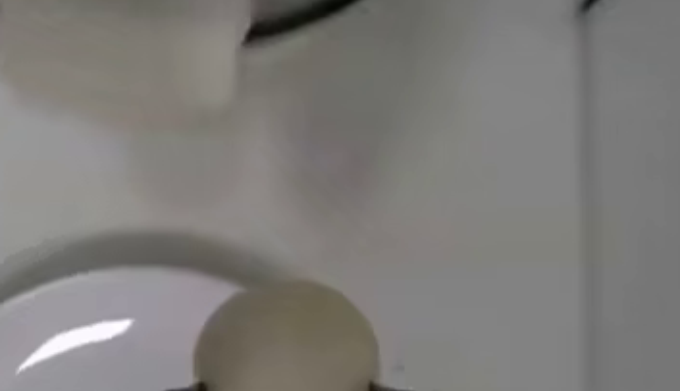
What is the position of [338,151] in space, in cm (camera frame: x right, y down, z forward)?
(-0.3, -3.3, 48.6)

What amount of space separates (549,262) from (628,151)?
130 mm

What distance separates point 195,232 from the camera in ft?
1.43

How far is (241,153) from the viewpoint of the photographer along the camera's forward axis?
0.46 meters

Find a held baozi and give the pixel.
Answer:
[287,359]

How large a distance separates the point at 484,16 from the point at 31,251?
402 millimetres

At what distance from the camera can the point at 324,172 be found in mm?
479

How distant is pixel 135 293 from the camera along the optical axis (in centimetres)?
41.1

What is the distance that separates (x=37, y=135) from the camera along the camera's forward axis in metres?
0.41

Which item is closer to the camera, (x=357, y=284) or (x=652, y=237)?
(x=357, y=284)

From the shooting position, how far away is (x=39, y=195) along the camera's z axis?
0.40 m

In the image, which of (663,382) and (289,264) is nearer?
(289,264)

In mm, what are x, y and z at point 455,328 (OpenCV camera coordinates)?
(88, 103, 496)

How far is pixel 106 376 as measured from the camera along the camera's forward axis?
39.0cm

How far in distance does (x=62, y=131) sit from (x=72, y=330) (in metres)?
0.14

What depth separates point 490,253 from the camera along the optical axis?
518 millimetres

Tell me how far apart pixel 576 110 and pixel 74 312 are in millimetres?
437
